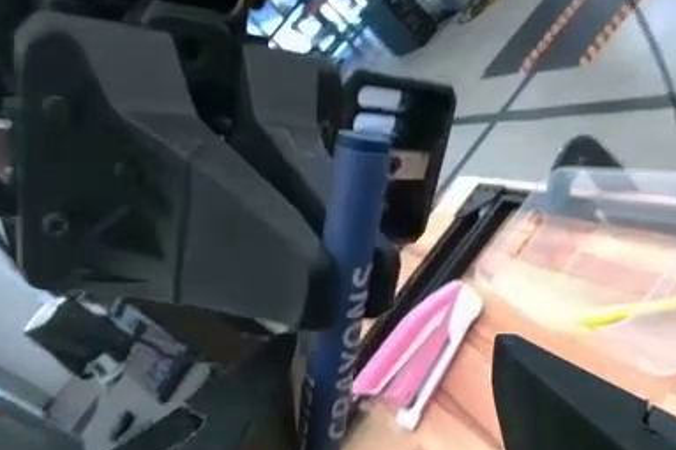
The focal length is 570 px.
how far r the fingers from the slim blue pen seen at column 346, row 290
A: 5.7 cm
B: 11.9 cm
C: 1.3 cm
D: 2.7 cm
D: 2.7 cm
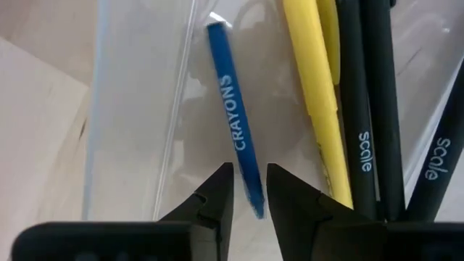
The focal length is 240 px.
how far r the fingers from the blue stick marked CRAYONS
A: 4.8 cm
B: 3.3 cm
B: 3.3 cm
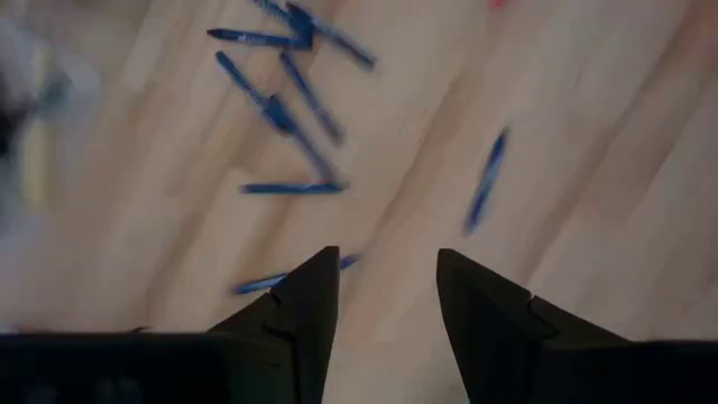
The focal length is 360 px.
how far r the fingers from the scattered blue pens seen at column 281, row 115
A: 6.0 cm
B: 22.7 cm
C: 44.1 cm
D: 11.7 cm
B: 22.7 cm
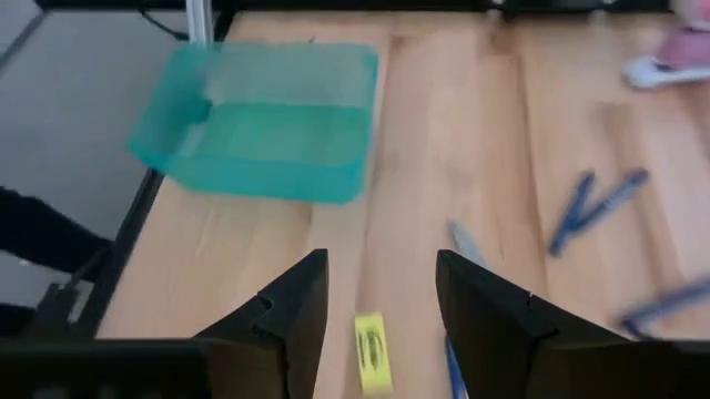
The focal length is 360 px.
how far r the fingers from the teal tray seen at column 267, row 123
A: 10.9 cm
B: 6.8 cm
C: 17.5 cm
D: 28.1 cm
D: 28.1 cm
